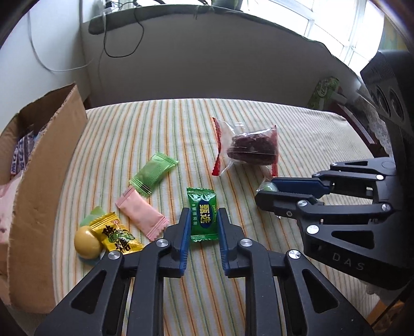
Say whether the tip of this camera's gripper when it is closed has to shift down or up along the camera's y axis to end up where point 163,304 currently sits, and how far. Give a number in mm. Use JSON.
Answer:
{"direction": "down", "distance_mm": 60}

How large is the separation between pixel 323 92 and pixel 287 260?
90.4cm

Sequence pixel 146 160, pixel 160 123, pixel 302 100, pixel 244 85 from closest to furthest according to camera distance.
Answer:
pixel 146 160
pixel 160 123
pixel 244 85
pixel 302 100

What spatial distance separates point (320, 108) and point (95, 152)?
94.2cm

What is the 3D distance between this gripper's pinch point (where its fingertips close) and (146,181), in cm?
5.8

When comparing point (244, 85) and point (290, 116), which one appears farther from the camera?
point (244, 85)

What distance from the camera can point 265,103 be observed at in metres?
0.25

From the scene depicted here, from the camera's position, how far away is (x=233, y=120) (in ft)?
0.68

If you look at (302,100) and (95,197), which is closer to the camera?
(95,197)

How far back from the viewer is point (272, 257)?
0.219 feet

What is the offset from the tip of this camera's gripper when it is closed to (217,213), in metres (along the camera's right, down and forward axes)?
(0.010, -0.005, -0.018)

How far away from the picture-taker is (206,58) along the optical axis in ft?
1.56

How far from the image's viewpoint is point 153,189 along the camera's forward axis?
0.14 meters

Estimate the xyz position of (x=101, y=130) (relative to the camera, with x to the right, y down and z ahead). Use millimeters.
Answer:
(-133, -54, 170)

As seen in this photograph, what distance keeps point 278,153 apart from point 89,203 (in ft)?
0.61

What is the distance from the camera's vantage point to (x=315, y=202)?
3.49 inches

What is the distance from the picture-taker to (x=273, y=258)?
0.07 meters

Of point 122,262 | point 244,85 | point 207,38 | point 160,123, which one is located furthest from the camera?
point 244,85

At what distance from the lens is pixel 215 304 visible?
8.7cm

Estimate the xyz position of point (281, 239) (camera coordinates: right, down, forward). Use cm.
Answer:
(6.9, 6.0, 12.1)

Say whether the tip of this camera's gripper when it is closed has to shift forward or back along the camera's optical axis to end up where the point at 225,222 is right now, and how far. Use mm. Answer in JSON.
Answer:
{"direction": "back", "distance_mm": 33}

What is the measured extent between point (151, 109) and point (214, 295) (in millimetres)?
227

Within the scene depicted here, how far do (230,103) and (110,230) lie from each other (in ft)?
0.76

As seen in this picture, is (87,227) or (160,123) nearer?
(87,227)

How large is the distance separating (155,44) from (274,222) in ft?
1.97

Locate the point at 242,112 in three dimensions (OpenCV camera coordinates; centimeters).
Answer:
(5.8, -9.1, 22.1)

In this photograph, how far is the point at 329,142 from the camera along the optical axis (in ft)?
0.72
